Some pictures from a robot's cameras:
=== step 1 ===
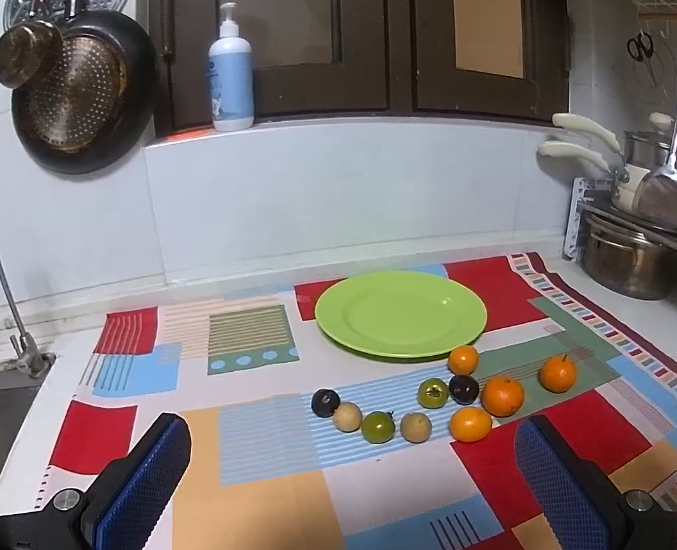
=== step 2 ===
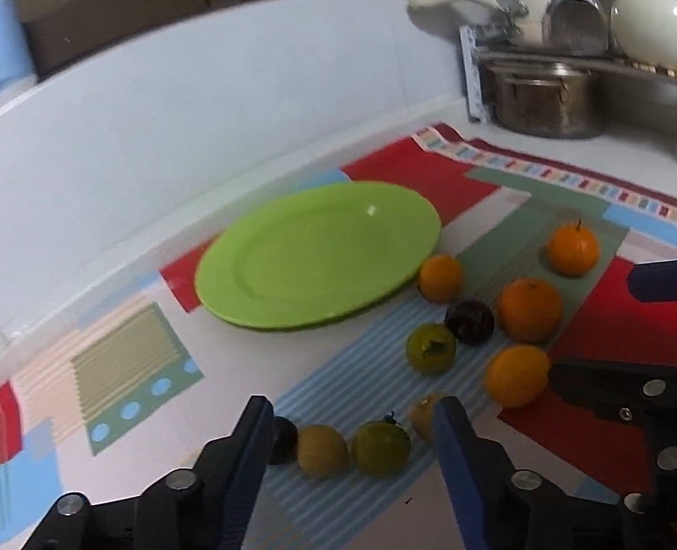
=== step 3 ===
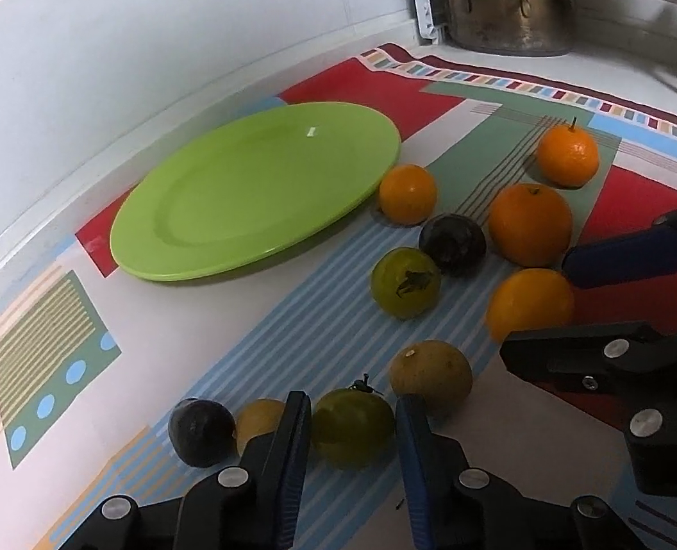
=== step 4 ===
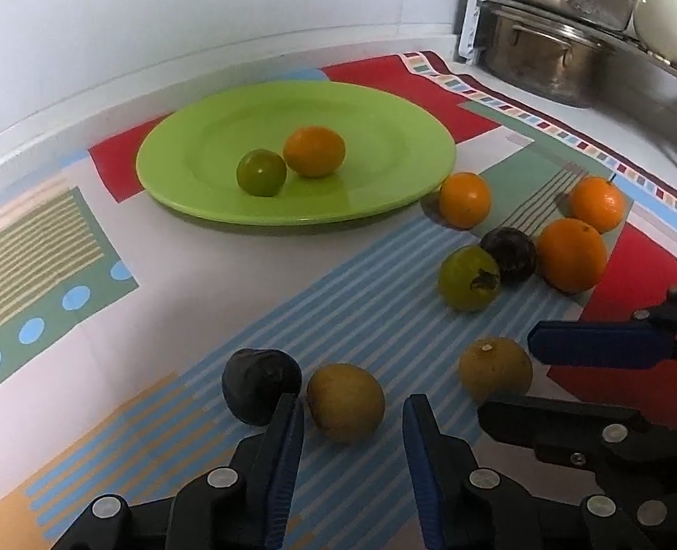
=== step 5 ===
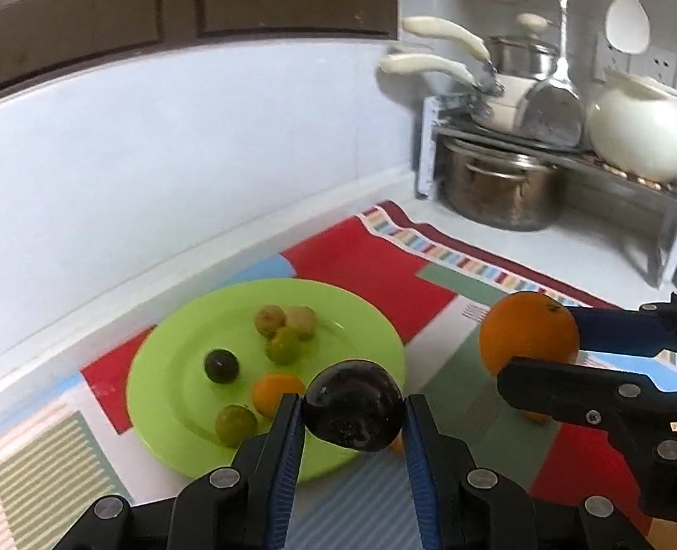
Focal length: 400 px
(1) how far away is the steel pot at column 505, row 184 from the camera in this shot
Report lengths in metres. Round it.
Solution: 0.49
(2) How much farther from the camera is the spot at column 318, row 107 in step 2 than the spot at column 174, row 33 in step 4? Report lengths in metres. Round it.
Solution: 0.18
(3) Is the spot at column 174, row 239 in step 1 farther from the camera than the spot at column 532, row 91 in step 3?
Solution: yes
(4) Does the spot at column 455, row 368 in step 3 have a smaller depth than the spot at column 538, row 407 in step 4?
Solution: no
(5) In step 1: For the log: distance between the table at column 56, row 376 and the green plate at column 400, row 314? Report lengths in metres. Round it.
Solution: 0.47
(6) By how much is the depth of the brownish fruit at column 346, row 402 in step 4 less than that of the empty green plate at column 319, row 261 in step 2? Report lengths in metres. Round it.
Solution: 0.22
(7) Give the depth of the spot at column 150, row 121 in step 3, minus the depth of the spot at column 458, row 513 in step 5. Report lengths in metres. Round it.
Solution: 0.25
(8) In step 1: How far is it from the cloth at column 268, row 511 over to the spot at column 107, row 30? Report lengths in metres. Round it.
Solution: 0.55
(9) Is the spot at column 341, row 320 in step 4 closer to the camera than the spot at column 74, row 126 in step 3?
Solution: yes
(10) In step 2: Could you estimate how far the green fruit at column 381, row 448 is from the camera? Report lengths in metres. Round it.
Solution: 0.17
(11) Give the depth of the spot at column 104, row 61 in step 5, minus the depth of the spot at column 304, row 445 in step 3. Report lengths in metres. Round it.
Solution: 0.18
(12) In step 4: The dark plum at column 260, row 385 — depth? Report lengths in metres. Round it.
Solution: 0.12
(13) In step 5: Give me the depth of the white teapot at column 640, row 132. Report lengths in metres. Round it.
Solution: 0.34
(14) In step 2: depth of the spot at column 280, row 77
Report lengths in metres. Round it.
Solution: 0.40
